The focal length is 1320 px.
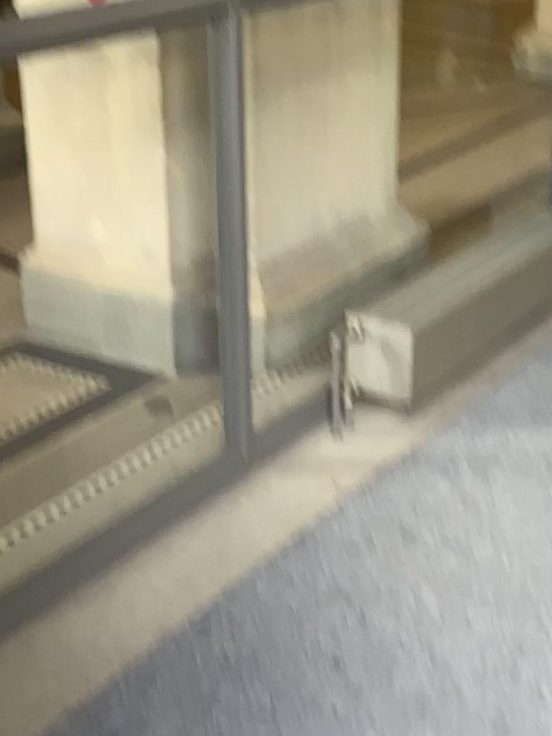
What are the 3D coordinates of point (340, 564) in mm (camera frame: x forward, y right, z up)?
(2870, 138, -425)

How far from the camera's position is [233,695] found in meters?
2.45

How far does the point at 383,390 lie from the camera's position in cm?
344

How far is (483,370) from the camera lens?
384 cm

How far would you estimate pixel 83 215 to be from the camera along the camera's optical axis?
392 centimetres

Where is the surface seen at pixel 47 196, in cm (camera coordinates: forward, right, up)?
(396, -69, 52)

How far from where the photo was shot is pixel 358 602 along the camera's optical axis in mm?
2736

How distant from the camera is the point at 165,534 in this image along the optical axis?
3.00 metres

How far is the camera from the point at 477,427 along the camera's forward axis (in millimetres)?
3509

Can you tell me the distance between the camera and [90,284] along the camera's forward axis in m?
3.98

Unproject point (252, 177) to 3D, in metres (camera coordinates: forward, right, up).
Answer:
(3.76, -0.07, 0.54)

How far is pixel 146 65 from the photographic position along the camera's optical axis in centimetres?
367
